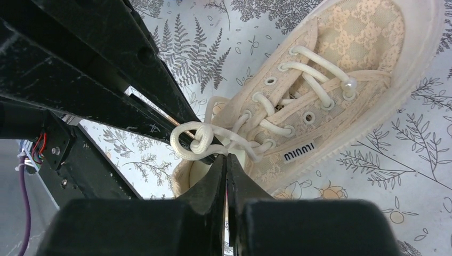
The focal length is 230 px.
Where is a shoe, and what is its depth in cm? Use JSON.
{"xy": [336, 79], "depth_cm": 15.5}
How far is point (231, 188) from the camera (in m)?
0.09
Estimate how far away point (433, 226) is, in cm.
16.9
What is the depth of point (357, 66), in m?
0.17
